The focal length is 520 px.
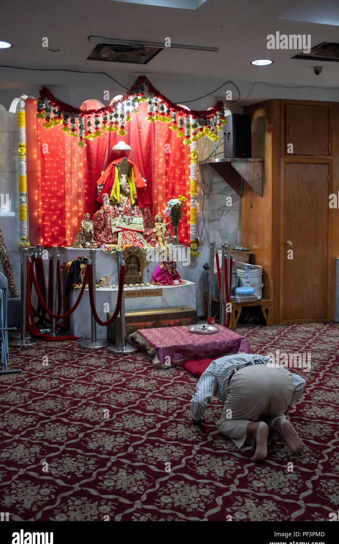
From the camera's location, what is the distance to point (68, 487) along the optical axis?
11.2 feet

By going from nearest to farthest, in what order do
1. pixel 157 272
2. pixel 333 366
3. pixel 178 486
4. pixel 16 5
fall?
pixel 178 486
pixel 16 5
pixel 333 366
pixel 157 272

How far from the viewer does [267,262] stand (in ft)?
27.1

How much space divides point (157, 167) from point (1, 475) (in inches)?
244

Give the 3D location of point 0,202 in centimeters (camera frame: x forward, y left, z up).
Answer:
(799, 258, 106)

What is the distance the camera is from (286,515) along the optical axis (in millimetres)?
3090

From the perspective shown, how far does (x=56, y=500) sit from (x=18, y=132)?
610cm

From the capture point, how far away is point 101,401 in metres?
5.01

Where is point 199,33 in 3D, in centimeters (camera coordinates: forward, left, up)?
(558, -32, 253)

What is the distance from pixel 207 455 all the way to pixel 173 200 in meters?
5.13

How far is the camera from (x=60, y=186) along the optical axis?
27.1ft

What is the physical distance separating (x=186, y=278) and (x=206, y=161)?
1.93 meters

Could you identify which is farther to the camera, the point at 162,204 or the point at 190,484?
the point at 162,204

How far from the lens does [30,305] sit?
7154 millimetres

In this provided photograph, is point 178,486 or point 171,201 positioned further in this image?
point 171,201

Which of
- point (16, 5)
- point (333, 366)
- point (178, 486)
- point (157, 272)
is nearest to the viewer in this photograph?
point (178, 486)

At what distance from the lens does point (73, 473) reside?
11.9 feet

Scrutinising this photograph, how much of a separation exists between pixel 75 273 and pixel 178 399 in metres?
3.01

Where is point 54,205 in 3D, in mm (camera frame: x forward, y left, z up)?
(8273, 1819, 1046)

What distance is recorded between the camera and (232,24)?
5.28m

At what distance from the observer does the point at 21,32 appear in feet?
18.0

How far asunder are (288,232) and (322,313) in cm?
146
